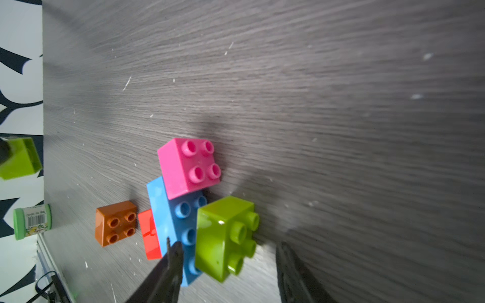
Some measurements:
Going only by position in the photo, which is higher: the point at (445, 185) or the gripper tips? The point at (445, 185) is higher in the photo.
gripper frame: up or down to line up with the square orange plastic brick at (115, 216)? In the tool frame, the vertical direction toward the square orange plastic brick at (115, 216) is down.
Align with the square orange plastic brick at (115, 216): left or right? To reach the square orange plastic brick at (115, 216), the hand has to go left.
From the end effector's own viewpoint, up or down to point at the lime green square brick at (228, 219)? To point straight at the lime green square brick at (228, 219), the robot's hand shifts in its camera picture up.
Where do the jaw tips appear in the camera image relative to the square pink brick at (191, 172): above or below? In the camera image, the jaw tips are below the square pink brick at (191, 172).
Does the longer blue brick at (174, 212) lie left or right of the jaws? Relative to the end effector, the longer blue brick at (174, 212) falls on the left.
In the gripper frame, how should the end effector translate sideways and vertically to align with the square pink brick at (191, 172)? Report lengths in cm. The in-plane displacement from the gripper axis to the square pink brick at (191, 172) amounts to 2.8 cm to the left and 3.3 cm up.
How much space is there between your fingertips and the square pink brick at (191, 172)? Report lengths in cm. The gap from the gripper tips to the square pink brick at (191, 172) is around 4.9 cm.
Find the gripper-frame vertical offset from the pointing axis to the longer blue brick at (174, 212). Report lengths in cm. According to the wrist camera, the longer blue brick at (174, 212) sits relative to the claw's center line at 0.9 cm up.
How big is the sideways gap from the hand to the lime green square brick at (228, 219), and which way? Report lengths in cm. Seen from the wrist camera, the lime green square brick at (228, 219) is offset from the fingertips by 0.5 cm to the left.
